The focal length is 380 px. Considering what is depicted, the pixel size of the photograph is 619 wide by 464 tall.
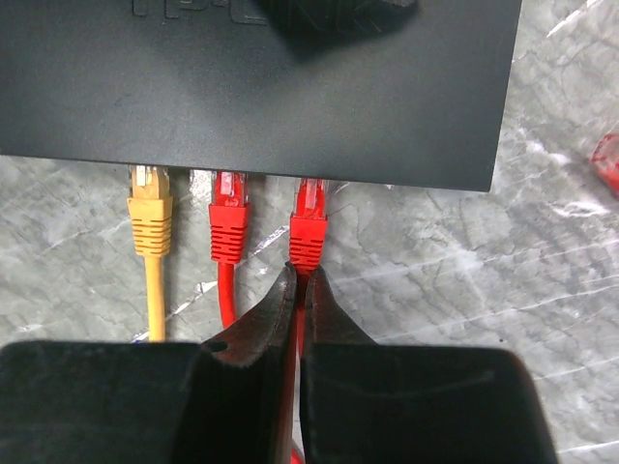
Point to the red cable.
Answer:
(302,319)

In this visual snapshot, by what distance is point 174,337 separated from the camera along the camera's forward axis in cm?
16.1

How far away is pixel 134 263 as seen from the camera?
154mm

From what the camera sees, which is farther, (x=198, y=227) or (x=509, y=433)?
(x=198, y=227)

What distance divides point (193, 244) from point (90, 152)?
50 mm

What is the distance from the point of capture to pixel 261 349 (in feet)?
0.235

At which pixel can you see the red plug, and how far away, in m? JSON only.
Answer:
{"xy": [308, 227], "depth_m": 0.135}

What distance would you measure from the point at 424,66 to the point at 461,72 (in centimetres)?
1.1

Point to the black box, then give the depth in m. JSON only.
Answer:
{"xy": [290, 87], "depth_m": 0.113}

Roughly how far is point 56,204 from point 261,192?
3.23 inches

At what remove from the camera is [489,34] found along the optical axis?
0.108 metres

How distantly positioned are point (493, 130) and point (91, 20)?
4.83 inches

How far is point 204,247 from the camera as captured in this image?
0.500 ft

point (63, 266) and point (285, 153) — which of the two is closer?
point (285, 153)

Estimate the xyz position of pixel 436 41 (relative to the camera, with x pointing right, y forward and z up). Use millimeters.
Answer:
(34, 108, 54)

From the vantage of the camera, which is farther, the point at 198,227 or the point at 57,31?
the point at 198,227

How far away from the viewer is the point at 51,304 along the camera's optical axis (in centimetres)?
15.8

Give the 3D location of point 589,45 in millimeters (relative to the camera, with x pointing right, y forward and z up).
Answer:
(98, 135, 66)

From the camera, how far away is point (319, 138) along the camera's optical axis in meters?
0.116

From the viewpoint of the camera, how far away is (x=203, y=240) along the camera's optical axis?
15.2 cm
